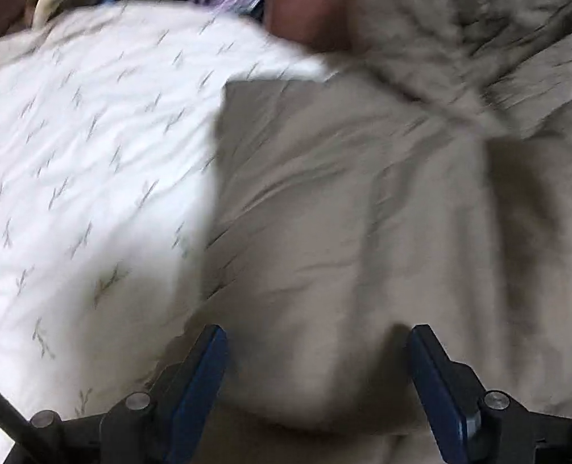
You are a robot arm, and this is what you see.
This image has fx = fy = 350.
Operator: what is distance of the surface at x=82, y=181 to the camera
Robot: 21.6 cm
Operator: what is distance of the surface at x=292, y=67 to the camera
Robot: 31.4 cm
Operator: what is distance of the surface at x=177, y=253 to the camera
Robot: 19.0 cm
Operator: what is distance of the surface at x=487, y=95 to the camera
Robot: 27.6 cm
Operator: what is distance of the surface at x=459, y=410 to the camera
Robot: 6.6 cm
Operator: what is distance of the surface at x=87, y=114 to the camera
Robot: 25.0 cm
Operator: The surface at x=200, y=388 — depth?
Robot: 8.8 cm
